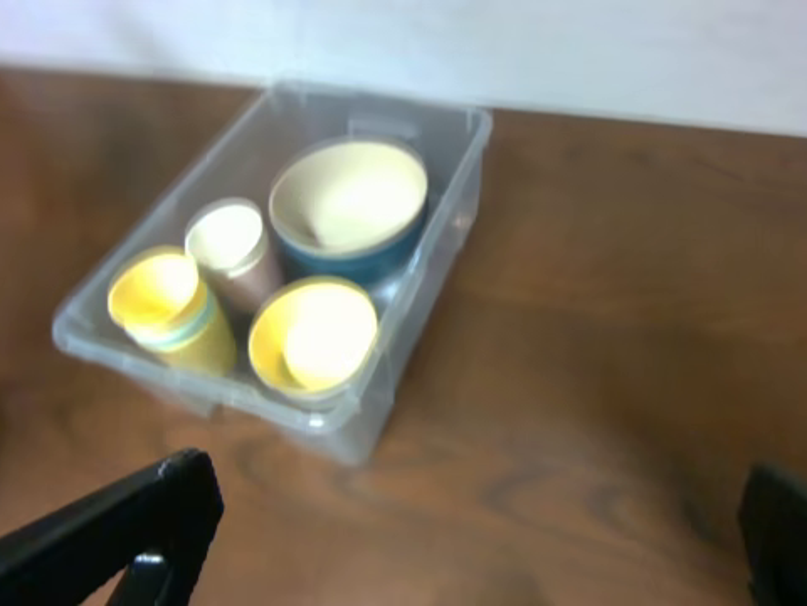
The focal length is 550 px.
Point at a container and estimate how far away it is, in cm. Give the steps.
Position in the image: (301, 115)
Endpoints: (202, 412), (342, 90)
Apparent span = √((342 - 202)² + (412 - 90)²) = 351 px
Real span ≈ 38.5 cm
Distance from the camera = focal length · real span / apparent span = 550 · 38.5 / 351 = 60.3 cm
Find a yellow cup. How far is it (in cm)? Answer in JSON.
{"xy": [163, 303], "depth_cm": 49.2}
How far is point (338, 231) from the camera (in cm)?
63.9
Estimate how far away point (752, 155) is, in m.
0.730
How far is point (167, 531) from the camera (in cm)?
8.5
